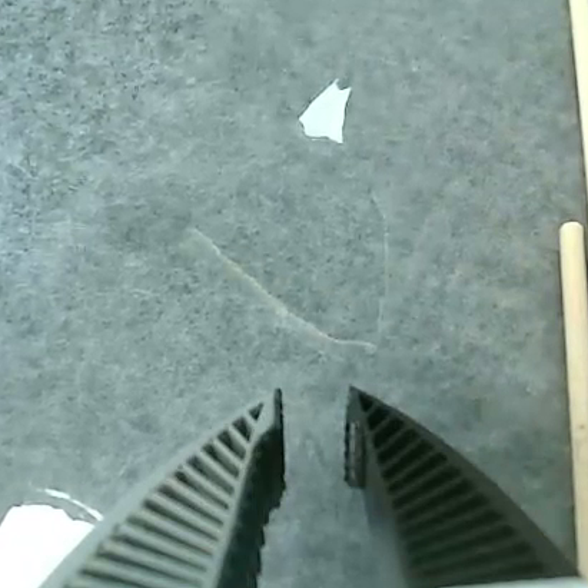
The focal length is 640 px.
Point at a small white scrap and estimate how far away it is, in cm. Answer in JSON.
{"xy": [325, 110], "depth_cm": 17.9}
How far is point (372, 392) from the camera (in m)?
0.157
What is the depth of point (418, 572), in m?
0.084
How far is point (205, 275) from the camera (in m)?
0.167
